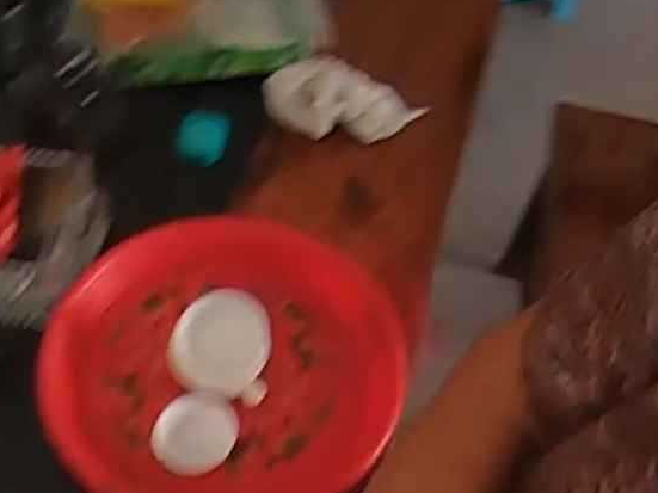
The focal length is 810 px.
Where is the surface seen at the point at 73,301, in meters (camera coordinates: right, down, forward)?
(-0.190, 0.041, 0.593)

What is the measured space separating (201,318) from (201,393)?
2.08 inches

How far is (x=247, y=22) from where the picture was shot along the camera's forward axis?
0.884 m

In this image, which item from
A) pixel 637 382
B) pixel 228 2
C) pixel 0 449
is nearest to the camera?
pixel 637 382

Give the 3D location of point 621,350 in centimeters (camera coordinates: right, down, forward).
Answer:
(10.0, 3.6, 28.1)

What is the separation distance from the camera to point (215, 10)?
0.870 m

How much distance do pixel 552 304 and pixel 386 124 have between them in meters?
0.462

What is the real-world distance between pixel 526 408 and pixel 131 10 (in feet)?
2.190

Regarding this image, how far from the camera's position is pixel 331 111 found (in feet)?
2.444

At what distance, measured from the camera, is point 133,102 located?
743mm

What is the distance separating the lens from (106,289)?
0.602 meters

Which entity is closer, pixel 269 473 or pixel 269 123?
pixel 269 473

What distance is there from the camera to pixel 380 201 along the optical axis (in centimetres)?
75.9

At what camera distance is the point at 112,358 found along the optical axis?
23.34 inches

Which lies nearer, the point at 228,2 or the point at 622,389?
the point at 622,389

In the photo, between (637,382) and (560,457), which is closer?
(637,382)

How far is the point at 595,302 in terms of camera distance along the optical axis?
300 mm

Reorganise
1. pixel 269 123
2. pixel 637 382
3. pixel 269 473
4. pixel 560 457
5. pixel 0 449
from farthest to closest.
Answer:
pixel 269 123 → pixel 0 449 → pixel 269 473 → pixel 560 457 → pixel 637 382

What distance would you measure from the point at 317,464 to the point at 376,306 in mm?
141

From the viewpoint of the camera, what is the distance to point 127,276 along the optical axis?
609 millimetres

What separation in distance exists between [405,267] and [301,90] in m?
0.200

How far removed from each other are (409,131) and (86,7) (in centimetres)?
34.6

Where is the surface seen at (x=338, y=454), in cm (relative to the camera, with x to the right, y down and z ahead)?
(0.6, 14.6, 56.2)
